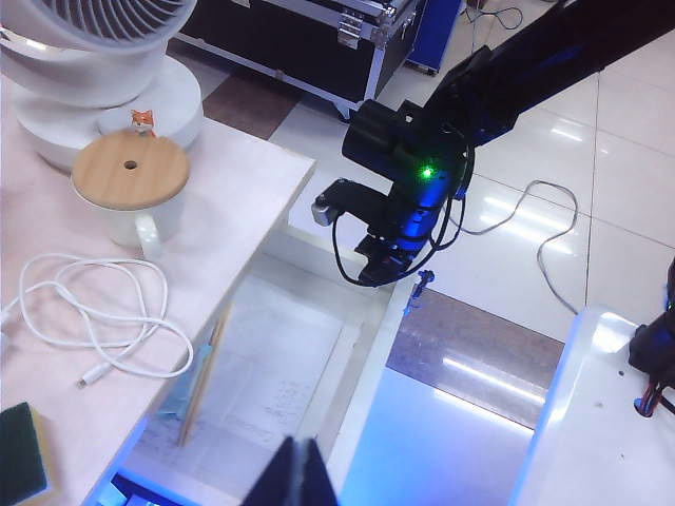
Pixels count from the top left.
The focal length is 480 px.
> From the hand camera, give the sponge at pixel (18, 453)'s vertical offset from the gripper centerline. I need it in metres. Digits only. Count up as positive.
-0.214
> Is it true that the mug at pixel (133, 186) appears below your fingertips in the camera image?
no
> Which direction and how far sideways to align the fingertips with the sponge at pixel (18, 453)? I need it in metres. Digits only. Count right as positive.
-0.229
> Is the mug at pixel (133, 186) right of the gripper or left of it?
left
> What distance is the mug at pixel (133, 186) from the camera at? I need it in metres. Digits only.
0.449
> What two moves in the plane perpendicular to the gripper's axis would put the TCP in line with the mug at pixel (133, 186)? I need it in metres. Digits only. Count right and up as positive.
[-0.193, -0.082]
